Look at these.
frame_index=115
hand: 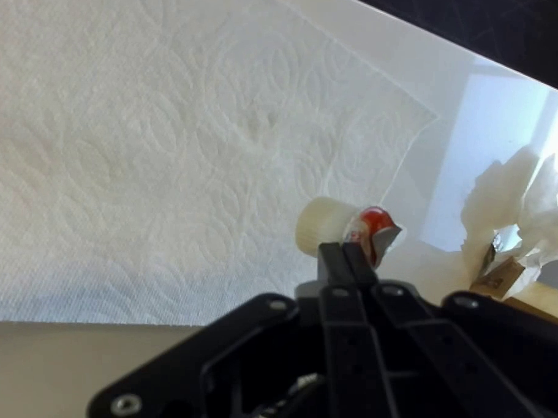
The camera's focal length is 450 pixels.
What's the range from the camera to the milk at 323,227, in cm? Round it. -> 18
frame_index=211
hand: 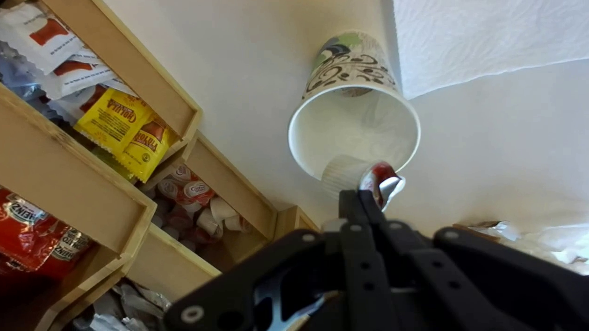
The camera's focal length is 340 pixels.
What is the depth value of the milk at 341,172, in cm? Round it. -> 18
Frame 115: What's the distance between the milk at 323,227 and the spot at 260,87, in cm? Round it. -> 9
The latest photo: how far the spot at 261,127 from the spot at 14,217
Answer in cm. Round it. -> 23
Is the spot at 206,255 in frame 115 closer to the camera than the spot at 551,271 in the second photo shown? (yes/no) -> no
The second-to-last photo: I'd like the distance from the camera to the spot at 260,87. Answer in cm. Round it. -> 23
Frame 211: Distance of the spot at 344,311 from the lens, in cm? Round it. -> 9
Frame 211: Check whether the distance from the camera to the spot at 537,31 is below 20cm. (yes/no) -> no
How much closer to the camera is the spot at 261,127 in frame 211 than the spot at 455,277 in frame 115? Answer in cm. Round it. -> 9
